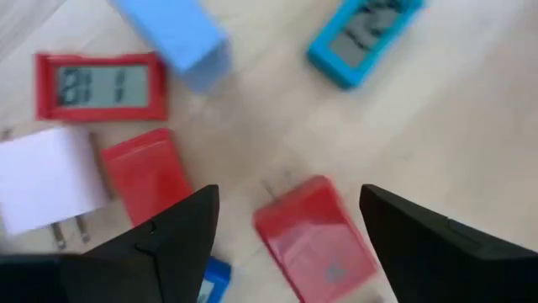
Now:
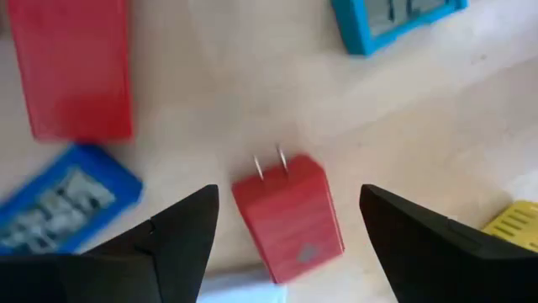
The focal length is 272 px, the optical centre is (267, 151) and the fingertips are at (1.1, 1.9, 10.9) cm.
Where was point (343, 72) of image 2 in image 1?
[344, 106]
